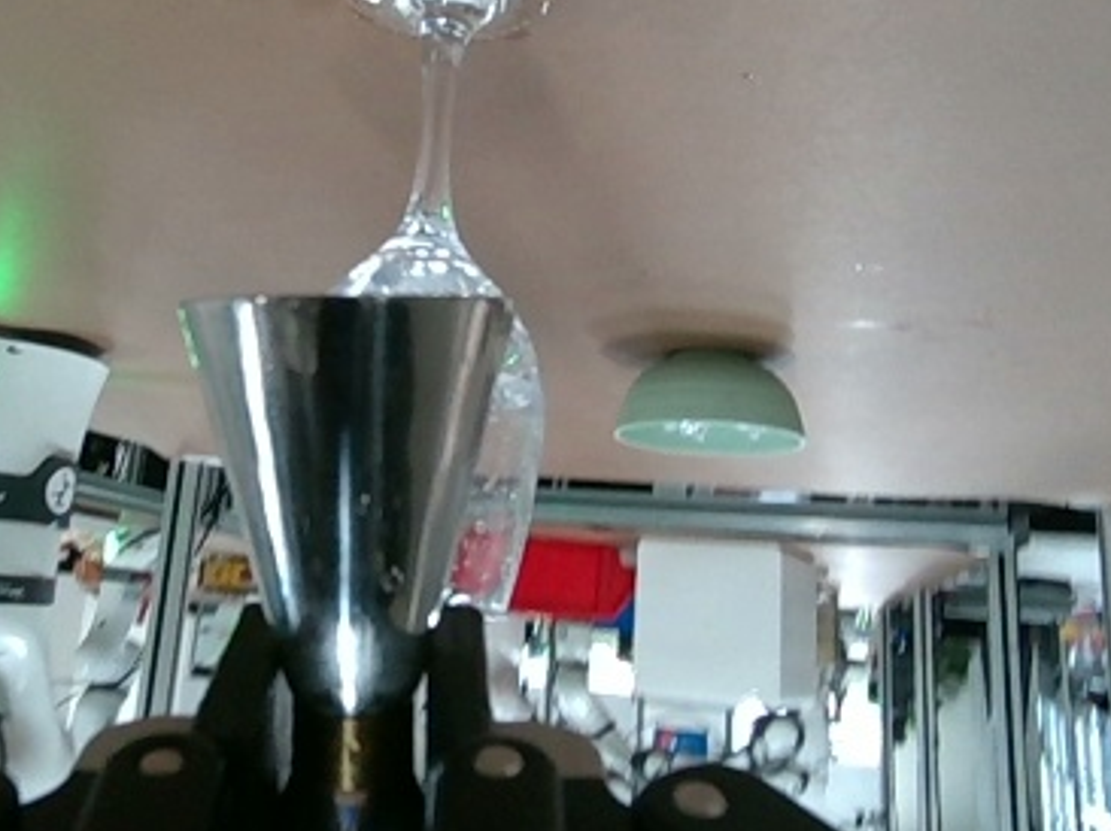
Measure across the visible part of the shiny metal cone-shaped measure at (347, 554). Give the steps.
True span ~ 4.8 cm
Edge pixels: (347, 298), (347, 714)
Span in the image = 714 - 298 = 416 px
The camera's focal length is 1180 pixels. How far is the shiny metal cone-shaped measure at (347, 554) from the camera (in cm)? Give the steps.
Distance = focal length * true span / span in the image = 1180 * 4.8 / 416 = 13.6 cm
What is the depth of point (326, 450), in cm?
12.8
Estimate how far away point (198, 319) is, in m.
0.13
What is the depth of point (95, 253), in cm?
71.3
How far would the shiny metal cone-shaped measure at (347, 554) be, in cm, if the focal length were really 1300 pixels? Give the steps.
Distance = focal length * true span / span in the image = 1300 * 4.8 / 416 = 15.0 cm
